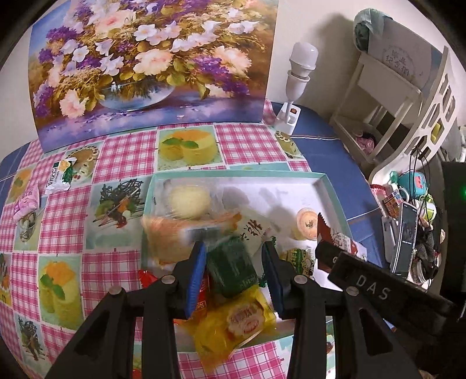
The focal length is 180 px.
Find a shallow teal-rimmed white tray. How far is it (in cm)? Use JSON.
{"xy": [326, 187], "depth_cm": 29.6}
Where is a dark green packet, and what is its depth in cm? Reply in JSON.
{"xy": [230, 268], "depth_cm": 16.9}
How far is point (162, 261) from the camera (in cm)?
17.3
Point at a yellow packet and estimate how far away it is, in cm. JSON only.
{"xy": [233, 324], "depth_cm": 13.4}
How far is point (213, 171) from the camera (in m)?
0.26
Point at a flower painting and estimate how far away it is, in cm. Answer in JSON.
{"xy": [151, 64], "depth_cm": 24.9}
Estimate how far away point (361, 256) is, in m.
0.15
